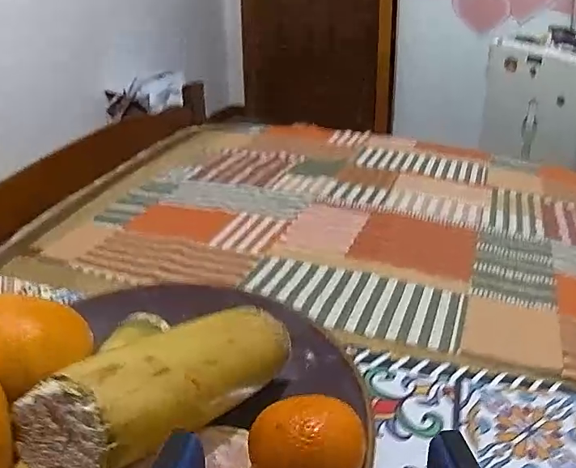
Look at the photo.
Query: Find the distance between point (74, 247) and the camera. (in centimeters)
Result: 77.8 cm
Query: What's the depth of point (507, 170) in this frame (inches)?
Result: 41.2 in
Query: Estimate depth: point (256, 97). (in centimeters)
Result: 285.1 cm
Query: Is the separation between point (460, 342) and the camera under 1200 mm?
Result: Yes
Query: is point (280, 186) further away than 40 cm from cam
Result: Yes
